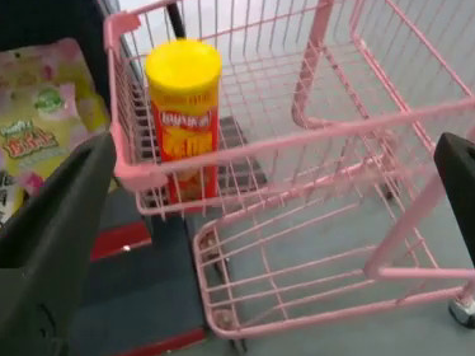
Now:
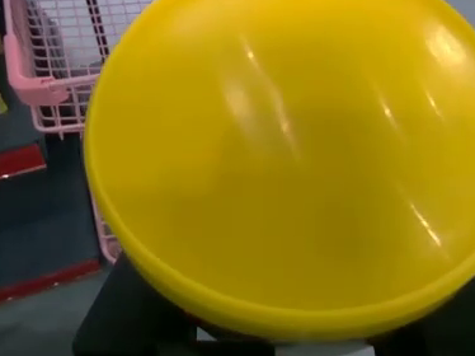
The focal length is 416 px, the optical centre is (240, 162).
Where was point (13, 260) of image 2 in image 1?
[124, 327]
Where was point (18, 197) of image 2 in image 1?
[129, 264]
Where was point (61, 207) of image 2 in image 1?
[167, 274]
